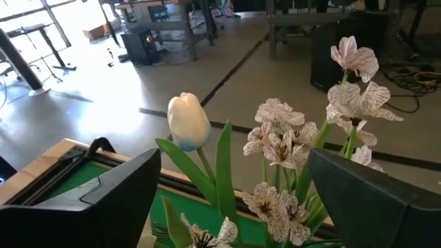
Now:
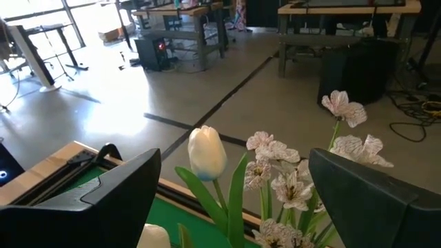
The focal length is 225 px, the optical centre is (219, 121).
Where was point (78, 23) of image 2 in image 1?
[60, 22]
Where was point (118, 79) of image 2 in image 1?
[108, 76]
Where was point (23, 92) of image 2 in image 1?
[11, 98]
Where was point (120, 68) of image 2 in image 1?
[109, 65]
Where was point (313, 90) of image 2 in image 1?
[305, 70]
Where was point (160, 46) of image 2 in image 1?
[147, 39]
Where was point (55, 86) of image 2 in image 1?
[44, 89]
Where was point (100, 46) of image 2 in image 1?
[86, 44]
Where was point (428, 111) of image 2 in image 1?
[421, 82]
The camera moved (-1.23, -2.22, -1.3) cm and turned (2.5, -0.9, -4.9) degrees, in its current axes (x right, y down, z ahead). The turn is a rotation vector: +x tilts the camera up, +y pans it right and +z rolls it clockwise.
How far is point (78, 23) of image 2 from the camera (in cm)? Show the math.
Match in image 1: (60, 22)
Lens distortion: small
With the camera's turn undone = (60, 22) rotated by (-2.5, 0.9, 4.9) degrees = (77, 22)
Shift in x = 77 − 78 = -1 px, too small to triangulate
Depth ≈ 407.1 cm
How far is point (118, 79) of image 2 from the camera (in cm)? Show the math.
Match in image 1: (108, 76)
Lens distortion: small
With the camera's turn undone = (108, 76) rotated by (-2.5, 0.9, 4.9) degrees = (117, 77)
Shift in y = 77 − 79 = -2 px, too small to triangulate
Depth ≈ 339.5 cm
